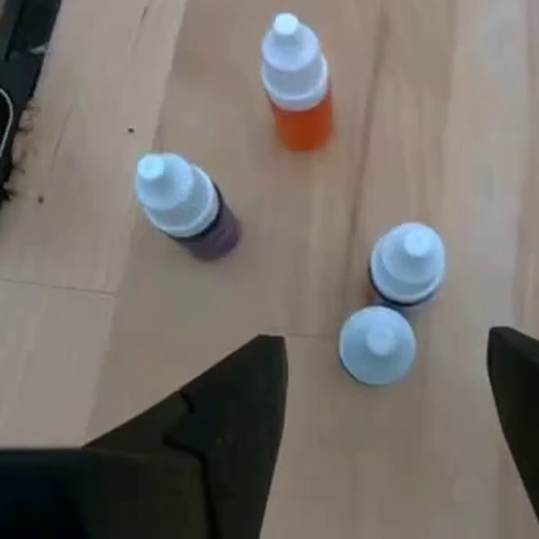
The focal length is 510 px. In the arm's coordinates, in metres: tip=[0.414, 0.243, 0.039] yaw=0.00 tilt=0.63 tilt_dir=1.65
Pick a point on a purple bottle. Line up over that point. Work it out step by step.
Purple bottle: at (185, 206)
Going straight down, the gripper lands at: (389, 346)
Offset right in the image ≈ -0.047 m
Offset up in the image ≈ 0.032 m
Image right, in the arm's axes = (cos(yaw), sin(yaw)) = (cos(0.00), sin(0.00)) = (1.000, 0.000)
Image up, in the arm's axes = (-sin(yaw), cos(yaw)) = (0.000, 1.000)
Move = offset right × image right + offset up × image up = -0.047 × (1.000, 0.000) + 0.032 × (0.000, 1.000) = (-0.047, 0.032) m
New position = tip + move = (0.414, 0.243) + (-0.047, 0.032) = (0.367, 0.275) m
Distance to move = √((-0.047)² + 0.032²) = 0.057 m
Lined up before the move (within 0.02 m)? 0.057 ≥ 0.02, so no
